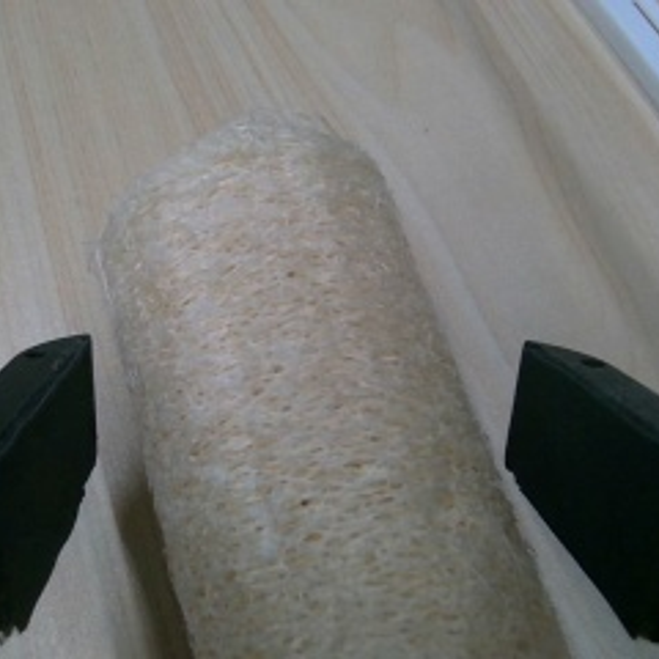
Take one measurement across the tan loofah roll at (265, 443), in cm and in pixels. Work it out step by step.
True size ≈ 4.4 cm
Edges: (151, 488), (455, 369)
Size in pixels = √((455 - 151)² + (488 - 369)²) = 326 px
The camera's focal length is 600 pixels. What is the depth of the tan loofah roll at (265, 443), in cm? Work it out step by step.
Distance from the camera = focal length · true size / size in pixels = 600 · 4.4 / 326 = 8.1 cm
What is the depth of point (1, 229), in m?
0.135
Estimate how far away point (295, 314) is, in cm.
7.4
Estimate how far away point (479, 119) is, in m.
0.144
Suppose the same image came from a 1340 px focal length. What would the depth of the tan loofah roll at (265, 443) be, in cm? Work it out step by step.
Distance from the camera = focal length · true size / size in pixels = 1340 · 4.4 / 326 = 18.1 cm
